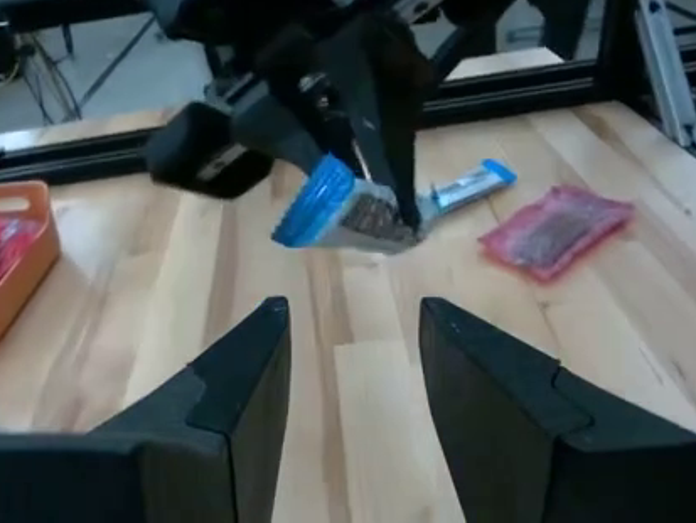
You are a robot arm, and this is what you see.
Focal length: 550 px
Suppose you trimmed away the left half of the picture. Would most of the translucent pink wrapper remain? Yes
Which way should the translucent pink wrapper slide to reach the farther side edge of the photo, left or right? Left
